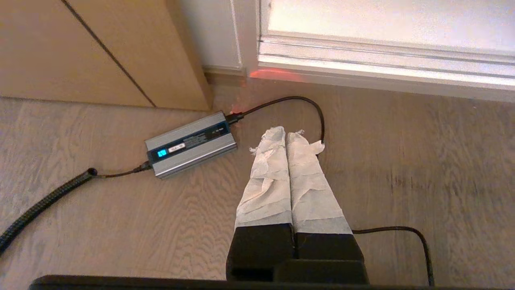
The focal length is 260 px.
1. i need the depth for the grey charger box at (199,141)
Maybe 0.711 metres.
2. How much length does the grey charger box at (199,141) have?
My estimate is 0.226 metres.
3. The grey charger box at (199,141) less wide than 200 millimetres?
yes
